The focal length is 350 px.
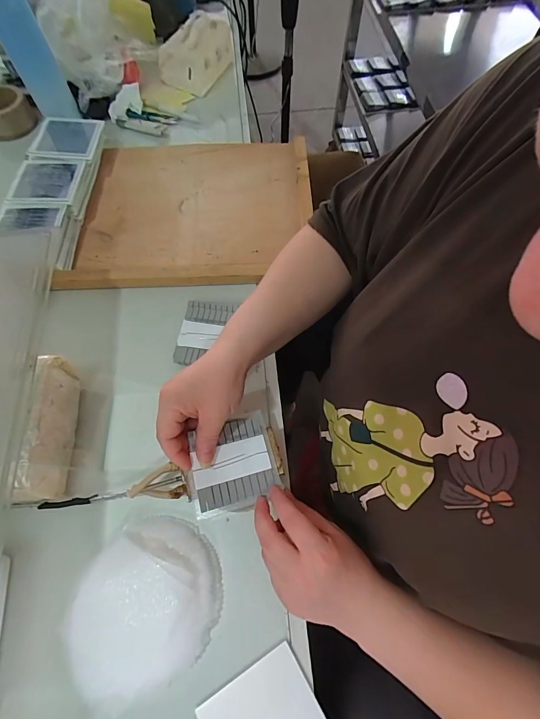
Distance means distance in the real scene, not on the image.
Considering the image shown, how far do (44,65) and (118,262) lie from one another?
1.260 feet

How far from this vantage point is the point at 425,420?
252 mm

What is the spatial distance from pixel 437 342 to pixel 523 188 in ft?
0.326

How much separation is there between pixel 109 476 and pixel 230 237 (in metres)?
0.373

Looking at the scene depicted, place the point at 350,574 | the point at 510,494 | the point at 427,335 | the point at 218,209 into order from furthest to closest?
the point at 218,209 → the point at 350,574 → the point at 427,335 → the point at 510,494

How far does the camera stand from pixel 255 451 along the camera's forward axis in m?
0.361

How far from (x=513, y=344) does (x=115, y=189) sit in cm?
62.4

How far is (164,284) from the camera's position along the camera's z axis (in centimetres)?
49.9

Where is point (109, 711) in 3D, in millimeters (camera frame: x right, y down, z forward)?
(-135, 296, 291)

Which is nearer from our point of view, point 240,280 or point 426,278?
point 426,278

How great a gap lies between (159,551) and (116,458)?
0.397ft

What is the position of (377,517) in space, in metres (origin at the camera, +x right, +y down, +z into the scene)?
(0.089, 0.131, 0.287)

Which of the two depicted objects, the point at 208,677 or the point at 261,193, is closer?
the point at 208,677

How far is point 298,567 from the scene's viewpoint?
29.0 cm

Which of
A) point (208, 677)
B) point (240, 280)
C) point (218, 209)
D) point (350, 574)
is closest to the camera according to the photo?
point (350, 574)

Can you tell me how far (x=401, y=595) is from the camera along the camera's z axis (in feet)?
0.955

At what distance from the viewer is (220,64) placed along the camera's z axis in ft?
2.460

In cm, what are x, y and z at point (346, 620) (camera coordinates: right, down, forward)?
(6.5, 22.3, 29.5)

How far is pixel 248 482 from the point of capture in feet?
1.148

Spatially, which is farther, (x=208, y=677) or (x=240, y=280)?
(x=240, y=280)

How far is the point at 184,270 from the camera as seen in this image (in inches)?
19.20

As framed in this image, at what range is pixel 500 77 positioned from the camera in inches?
8.35

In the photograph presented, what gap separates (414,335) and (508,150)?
0.397 ft
